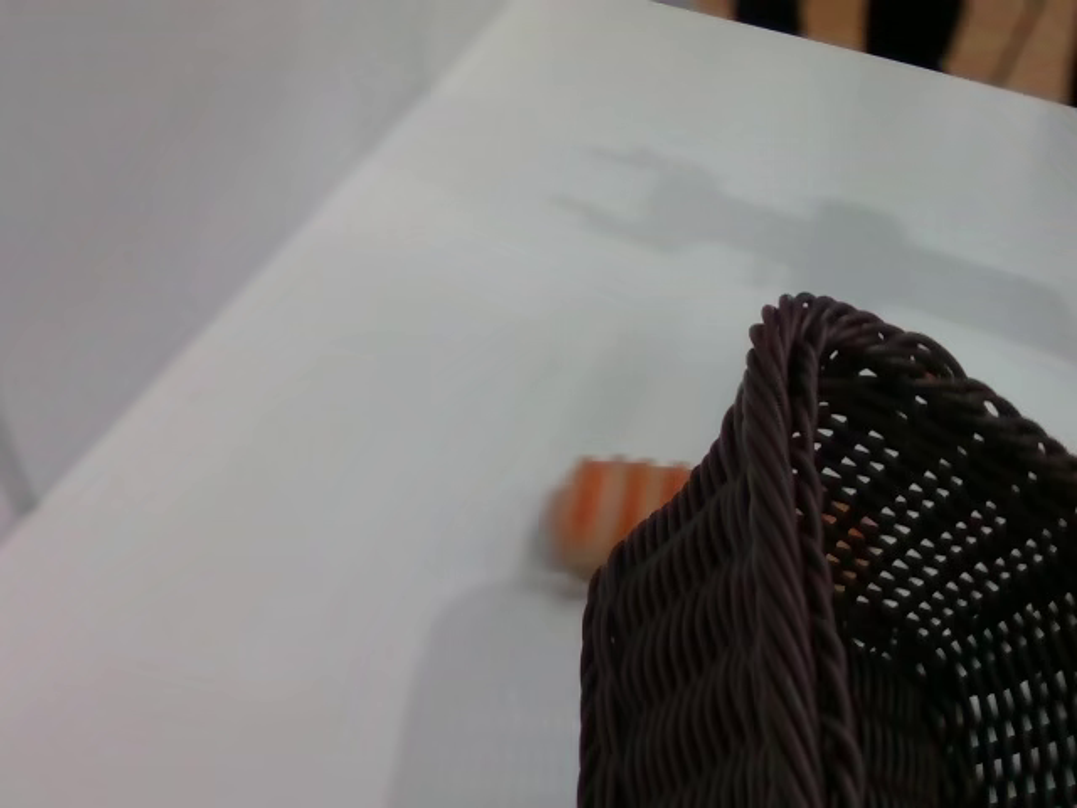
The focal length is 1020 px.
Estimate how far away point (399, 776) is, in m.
0.44
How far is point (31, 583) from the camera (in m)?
0.48
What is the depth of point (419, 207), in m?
0.69
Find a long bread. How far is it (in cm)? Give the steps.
Position in the image: (615, 507)
Edges: (548, 554), (645, 460)
Span in the image = sqrt((645 - 548)**2 + (554 - 460)**2) = 135 px
True span ~ 6.8 cm
Depth = focal length * true span / span in the image = 1020 * 6.8 / 135 = 51.4 cm
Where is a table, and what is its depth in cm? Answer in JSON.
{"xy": [339, 423], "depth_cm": 55.9}
